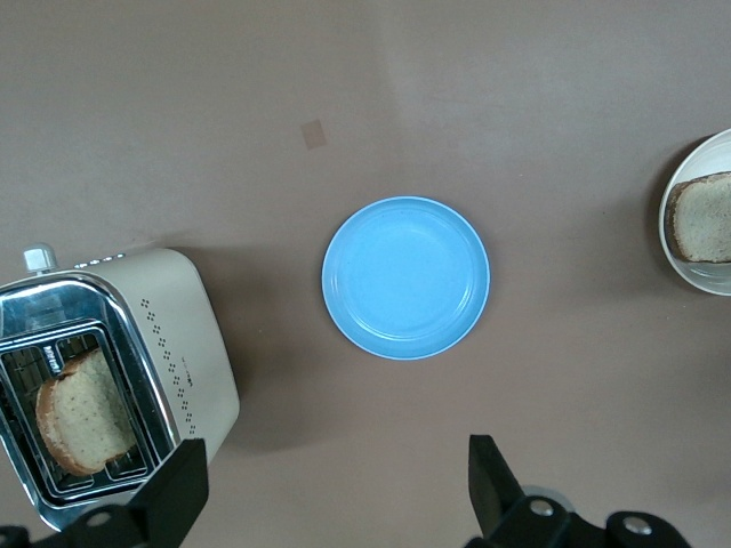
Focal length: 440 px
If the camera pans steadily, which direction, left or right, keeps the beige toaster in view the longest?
Left
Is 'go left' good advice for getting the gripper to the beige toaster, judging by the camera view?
Yes
